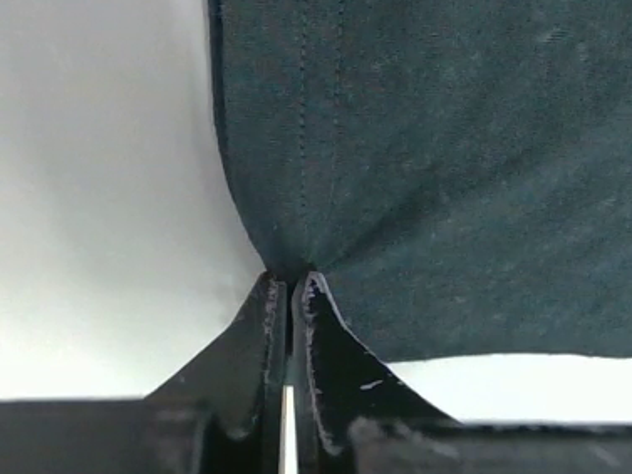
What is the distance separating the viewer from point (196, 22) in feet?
0.382

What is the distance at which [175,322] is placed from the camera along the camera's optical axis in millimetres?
161

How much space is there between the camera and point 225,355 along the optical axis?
9.6 centimetres

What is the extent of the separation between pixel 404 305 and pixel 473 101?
53mm

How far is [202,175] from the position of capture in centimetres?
13.5

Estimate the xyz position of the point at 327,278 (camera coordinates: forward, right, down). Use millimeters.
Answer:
(150, 3, 9)

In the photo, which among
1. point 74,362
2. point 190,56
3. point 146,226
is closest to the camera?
point 190,56

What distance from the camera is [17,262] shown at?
14.8cm

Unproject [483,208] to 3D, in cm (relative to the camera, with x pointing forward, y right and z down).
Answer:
(14.1, 3.5, -0.6)

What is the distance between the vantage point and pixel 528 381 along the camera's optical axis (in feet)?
0.575

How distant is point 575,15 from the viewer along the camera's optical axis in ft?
0.384

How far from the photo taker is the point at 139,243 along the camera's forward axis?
14.6 centimetres

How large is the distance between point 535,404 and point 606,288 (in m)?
0.041

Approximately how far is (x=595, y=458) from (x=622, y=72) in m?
0.108

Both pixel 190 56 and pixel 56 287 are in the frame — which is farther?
pixel 56 287

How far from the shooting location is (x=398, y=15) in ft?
0.384

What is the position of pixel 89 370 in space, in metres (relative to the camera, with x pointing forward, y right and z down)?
(0.171, -0.060, 0.035)

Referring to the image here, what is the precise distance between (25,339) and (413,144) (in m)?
0.108

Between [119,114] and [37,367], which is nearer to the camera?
[119,114]

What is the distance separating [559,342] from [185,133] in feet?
0.346

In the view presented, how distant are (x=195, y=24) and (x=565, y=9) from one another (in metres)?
0.067

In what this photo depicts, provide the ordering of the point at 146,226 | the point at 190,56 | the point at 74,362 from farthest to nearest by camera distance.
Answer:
the point at 74,362 → the point at 146,226 → the point at 190,56
